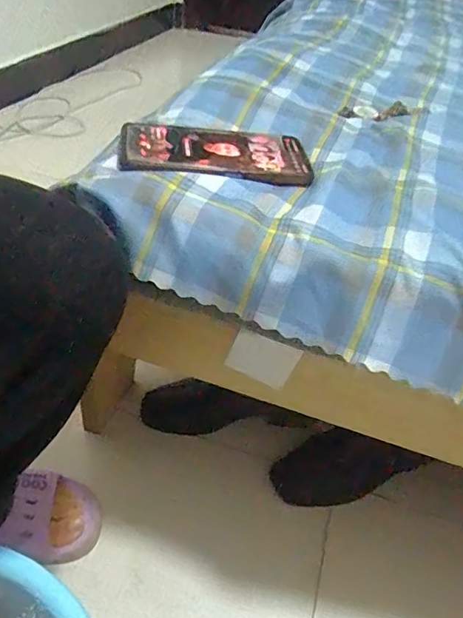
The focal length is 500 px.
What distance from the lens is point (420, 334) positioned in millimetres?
363

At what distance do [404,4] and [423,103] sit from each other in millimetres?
598

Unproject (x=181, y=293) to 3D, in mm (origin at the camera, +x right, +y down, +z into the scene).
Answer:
(-38, -12, 384)

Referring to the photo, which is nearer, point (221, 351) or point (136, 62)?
point (221, 351)

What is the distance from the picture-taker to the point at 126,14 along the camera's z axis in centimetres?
170.5

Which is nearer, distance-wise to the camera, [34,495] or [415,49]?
[34,495]

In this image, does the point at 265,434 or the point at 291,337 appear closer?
the point at 291,337

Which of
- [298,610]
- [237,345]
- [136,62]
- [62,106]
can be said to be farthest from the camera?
[136,62]

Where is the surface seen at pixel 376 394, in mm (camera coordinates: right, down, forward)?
(137, 81, 481)

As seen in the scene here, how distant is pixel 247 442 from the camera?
2.332 ft

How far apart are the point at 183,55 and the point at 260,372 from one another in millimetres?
1783

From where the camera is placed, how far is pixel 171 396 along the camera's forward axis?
73.8 cm

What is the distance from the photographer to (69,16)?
1652 millimetres

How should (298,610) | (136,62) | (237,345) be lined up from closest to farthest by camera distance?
(237,345) < (298,610) < (136,62)

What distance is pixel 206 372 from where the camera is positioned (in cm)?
55.0

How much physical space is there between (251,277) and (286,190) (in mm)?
96

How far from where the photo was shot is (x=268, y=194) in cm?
40.8

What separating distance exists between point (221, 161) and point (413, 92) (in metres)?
0.367

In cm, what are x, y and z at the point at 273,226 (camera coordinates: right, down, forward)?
(3.1, -6.2, 38.3)

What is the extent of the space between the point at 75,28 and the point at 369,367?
1741 mm

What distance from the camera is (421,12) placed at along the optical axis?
3.436 feet

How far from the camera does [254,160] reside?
0.446 m

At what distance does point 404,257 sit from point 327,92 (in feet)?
1.031
